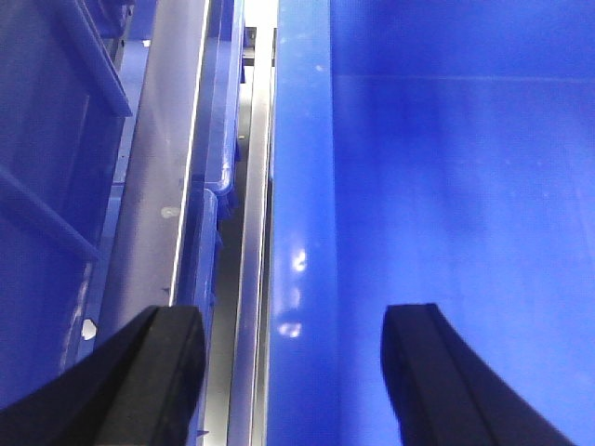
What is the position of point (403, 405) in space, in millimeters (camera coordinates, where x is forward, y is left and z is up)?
(89, -23, -39)

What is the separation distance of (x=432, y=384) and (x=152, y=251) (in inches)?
7.49

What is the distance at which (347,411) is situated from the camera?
251 millimetres

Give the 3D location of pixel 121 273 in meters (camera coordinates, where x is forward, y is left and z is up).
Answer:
(0.235, 0.085, -0.037)

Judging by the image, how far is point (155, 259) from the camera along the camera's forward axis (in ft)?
0.79

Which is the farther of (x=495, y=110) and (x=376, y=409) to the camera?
(x=495, y=110)

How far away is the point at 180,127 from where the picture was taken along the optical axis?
10.89 inches

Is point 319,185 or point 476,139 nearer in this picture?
point 319,185

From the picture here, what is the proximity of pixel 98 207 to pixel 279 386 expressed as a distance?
0.20 metres

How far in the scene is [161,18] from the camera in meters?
0.31

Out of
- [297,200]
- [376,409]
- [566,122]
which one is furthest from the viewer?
[566,122]

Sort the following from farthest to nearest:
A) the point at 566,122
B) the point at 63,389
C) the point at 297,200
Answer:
the point at 566,122 → the point at 297,200 → the point at 63,389

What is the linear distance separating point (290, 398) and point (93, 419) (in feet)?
0.21

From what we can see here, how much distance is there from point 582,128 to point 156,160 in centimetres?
28.0

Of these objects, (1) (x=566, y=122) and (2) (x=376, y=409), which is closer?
(2) (x=376, y=409)

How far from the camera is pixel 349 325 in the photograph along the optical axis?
10.37 inches

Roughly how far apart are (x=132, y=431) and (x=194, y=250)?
0.19 m

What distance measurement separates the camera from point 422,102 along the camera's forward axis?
0.32 m

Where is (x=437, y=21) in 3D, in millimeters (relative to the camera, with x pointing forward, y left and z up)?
(276, -90, 108)

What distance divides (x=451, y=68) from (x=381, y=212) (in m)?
0.12

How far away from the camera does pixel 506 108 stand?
1.046 ft

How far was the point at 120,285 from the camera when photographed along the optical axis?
23.2 cm

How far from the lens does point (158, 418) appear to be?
7.4 centimetres
